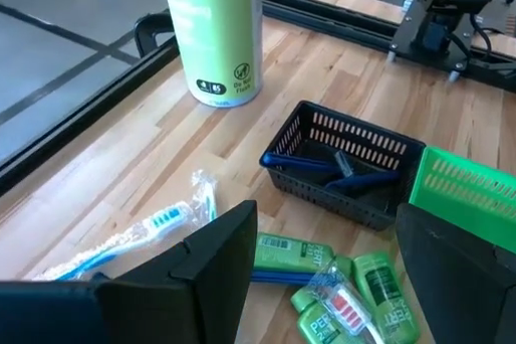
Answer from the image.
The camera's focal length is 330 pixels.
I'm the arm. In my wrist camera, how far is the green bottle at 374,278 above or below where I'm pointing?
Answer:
Down: 14.1 centimetres.
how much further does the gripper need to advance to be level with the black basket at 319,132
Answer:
30.3 centimetres.
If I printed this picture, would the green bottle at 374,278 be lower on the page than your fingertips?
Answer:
Yes.
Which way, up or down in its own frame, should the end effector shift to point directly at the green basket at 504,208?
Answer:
Down.
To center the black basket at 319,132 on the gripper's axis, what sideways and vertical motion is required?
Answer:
Right: 1.6 centimetres and down: 4.5 centimetres.
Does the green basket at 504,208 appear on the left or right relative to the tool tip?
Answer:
Right.
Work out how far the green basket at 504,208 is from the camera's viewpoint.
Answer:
36.1 centimetres.
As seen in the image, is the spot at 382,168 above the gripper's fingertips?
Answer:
Yes.
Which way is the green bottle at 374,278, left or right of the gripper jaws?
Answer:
Right.
